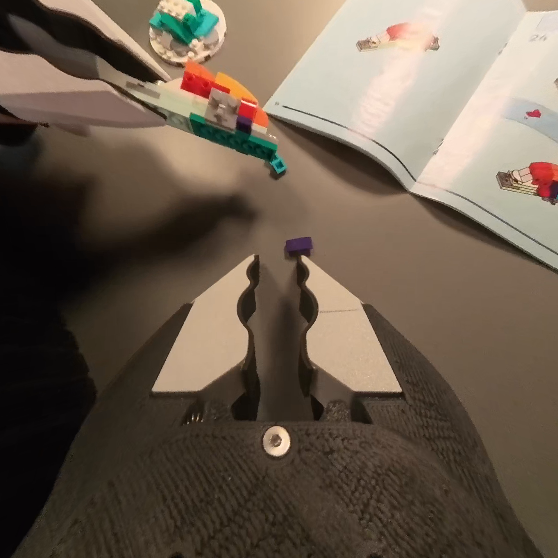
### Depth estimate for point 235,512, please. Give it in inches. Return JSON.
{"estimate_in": 1.6}

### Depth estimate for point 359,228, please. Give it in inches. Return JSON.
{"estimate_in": 6.2}

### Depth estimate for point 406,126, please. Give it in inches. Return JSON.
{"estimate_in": 6.1}

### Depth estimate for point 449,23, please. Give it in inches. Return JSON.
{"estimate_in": 6.4}

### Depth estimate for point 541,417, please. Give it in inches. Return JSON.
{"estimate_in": 5.2}

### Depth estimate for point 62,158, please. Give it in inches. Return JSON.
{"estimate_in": 7.2}

